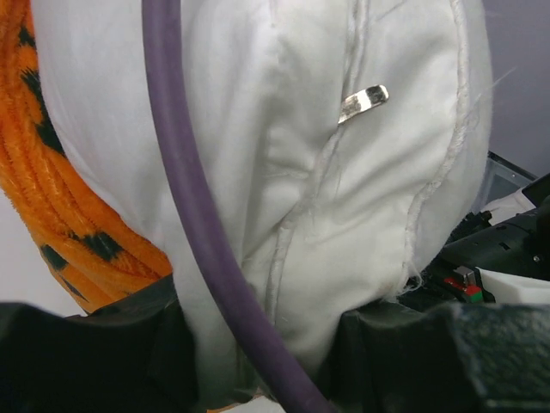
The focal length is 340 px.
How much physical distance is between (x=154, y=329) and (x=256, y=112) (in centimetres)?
4.7

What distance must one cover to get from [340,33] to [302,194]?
0.04 meters

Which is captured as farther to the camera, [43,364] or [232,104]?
[232,104]

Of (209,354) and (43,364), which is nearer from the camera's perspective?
(43,364)

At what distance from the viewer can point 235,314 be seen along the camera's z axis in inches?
2.77

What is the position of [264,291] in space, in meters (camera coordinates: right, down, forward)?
(-0.003, 0.020, 0.080)

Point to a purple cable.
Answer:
[185,215]

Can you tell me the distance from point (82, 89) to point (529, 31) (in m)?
0.70

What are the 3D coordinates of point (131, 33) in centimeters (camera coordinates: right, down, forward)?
(-3.5, -4.2, 8.0)

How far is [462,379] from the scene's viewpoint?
30 millimetres

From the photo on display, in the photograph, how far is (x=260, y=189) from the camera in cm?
7.7

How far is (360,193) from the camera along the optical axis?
81 mm

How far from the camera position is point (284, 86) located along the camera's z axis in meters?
0.07

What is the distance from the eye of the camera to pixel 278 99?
2.80 inches

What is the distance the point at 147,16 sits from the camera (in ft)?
0.23

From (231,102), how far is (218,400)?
0.07 meters

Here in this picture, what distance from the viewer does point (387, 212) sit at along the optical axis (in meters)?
0.08

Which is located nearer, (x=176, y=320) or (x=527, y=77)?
(x=176, y=320)
